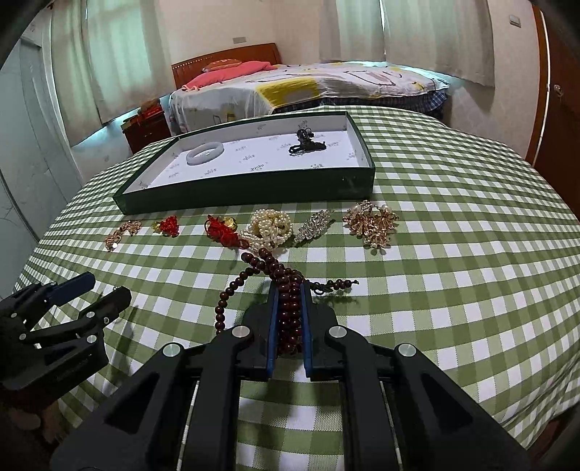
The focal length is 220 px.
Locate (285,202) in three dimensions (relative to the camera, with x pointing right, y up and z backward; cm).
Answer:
(-0.4, 3.1, -22.1)

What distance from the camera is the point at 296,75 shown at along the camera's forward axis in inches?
29.01

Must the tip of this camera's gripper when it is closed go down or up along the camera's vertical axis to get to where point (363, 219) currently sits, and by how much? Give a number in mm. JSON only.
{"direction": "up", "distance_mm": 48}

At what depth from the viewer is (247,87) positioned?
599 mm

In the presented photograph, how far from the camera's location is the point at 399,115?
0.474 meters

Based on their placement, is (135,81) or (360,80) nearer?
(360,80)

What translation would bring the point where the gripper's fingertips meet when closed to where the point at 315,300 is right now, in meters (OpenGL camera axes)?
(0.016, -0.008, -0.012)

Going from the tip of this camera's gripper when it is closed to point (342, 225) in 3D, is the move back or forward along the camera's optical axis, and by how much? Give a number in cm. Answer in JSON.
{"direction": "forward", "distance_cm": 5.9}

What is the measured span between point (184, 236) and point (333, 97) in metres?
0.728

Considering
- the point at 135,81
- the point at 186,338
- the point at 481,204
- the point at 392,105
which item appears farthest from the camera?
the point at 135,81

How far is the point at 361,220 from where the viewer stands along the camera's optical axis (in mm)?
178

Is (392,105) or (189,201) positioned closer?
(189,201)

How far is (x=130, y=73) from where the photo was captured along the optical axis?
4.630 feet

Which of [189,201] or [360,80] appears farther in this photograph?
[360,80]

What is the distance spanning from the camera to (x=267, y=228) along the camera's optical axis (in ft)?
0.572

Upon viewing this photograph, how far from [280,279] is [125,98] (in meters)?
2.653

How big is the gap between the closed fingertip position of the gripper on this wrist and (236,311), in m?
0.043

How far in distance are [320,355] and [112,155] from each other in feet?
9.293

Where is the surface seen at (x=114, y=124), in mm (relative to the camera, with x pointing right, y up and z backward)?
(-1910, 1193, -1644)

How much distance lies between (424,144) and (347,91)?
56.1cm

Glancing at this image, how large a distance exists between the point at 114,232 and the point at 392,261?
0.313 m

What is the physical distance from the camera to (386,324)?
0.121 m

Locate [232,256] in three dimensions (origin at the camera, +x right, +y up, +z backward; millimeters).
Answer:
(-47, -19, -179)

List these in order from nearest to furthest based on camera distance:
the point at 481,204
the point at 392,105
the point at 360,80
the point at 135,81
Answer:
the point at 481,204 → the point at 360,80 → the point at 392,105 → the point at 135,81

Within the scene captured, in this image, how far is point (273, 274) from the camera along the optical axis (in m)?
0.124

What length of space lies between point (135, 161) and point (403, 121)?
63.8 centimetres

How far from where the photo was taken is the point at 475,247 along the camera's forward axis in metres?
0.146
